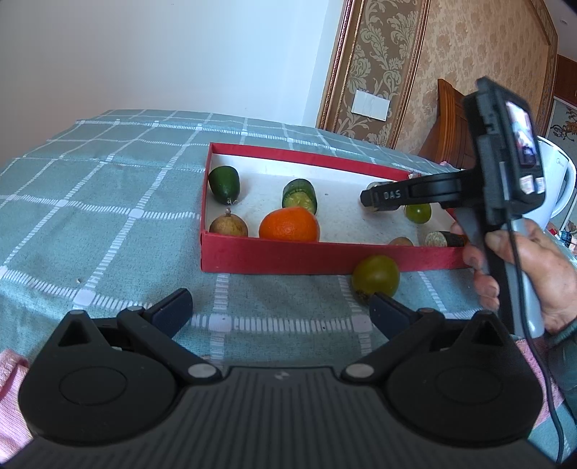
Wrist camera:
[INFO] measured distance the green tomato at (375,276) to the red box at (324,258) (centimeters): 3.8
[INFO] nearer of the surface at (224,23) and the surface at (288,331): surface at (288,331)
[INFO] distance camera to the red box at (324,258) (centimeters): 18.6
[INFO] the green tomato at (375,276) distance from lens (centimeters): 17.2
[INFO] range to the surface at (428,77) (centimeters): 96.6
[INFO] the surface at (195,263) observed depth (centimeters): 18.5
